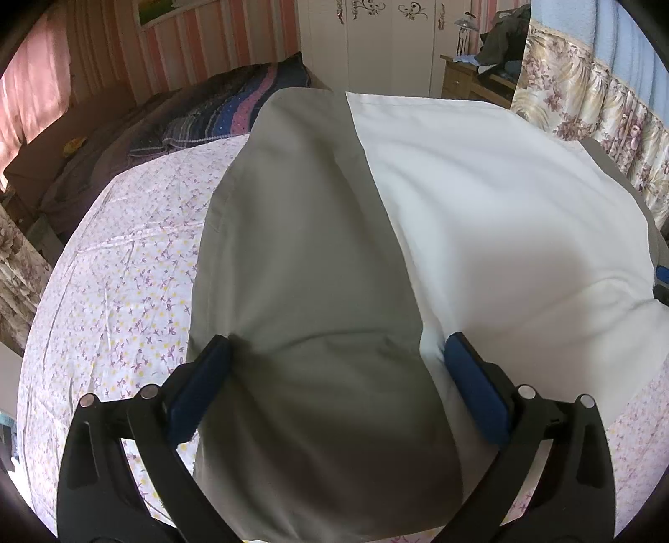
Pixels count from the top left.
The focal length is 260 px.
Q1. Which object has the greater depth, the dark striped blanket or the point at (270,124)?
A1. dark striped blanket

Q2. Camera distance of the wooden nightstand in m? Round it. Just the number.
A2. 1.12

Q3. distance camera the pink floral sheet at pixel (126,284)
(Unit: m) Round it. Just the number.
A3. 0.16

